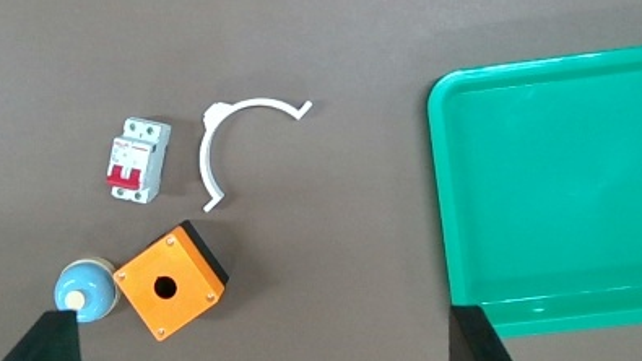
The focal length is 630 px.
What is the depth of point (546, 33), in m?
0.625
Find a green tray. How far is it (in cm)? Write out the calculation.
Position in the image: (615, 184)
Edge pixels: (598, 53), (632, 322)
Apparent size = √((632 - 598)² + (322 - 53)²) = 271 px
Physical size ≈ 26.3 cm
Distance = focal length · physical size / apparent size = 630 · 26.3 / 271 = 61.1 cm
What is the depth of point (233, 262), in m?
0.651
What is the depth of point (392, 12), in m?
0.633
